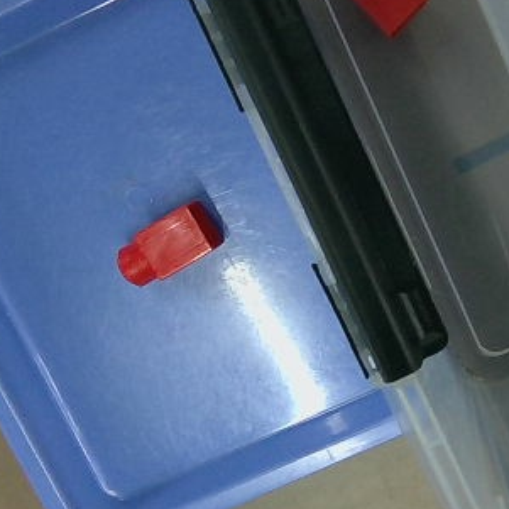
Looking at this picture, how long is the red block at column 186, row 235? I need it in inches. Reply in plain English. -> End to end, the red block at column 186, row 235 spans about 2.4 inches.
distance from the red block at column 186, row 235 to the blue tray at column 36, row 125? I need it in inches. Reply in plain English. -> The distance from the red block at column 186, row 235 to the blue tray at column 36, row 125 is 4.6 inches.
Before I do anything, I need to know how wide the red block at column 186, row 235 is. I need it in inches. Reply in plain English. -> A gripper closing on the red block at column 186, row 235 needs an opening of about 1.2 inches.
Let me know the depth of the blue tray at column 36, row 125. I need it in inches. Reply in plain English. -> The camera depth at the blue tray at column 36, row 125 is 18.7 inches.
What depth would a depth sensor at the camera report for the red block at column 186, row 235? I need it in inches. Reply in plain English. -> The distance from the camera to the red block at column 186, row 235 is 18.0 inches.
